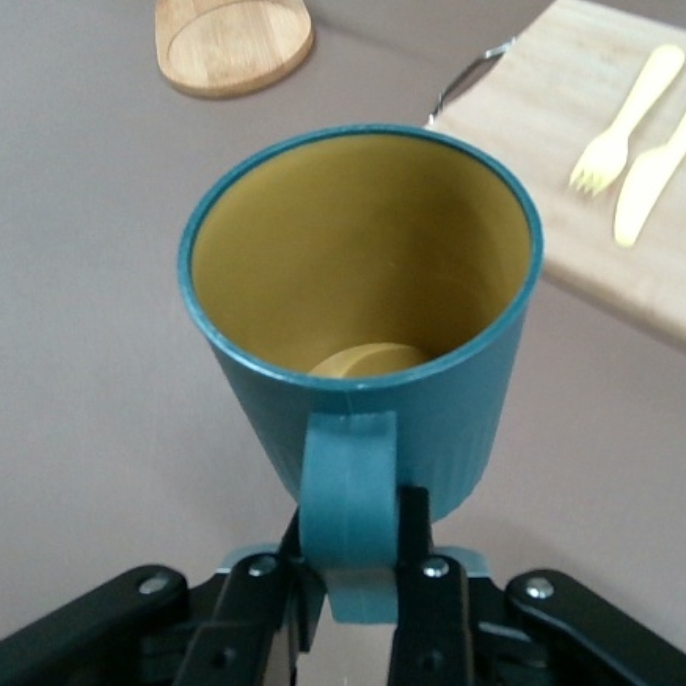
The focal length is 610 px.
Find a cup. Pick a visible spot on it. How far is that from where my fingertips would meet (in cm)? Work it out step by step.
Where the fingertips would meet: at (364, 546), depth ≈ 16.4 cm
Cup: at (360, 262), depth ≈ 19.6 cm
Ahead = object depth - fingertip depth = 19.6 - 16.4 = 3.2 cm
Right of the fingertips ≈ -0.3 cm
Down from the fingertips ≈ -7.9 cm
Straight-line distance = sqrt(ahead^2 + right^2 + down^2) = sqrt(3.2^2 + (-0.3)^2 + (-7.9)^2) = 8.5 cm
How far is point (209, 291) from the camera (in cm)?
14.6
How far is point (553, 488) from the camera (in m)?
0.298
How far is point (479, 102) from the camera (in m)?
0.433
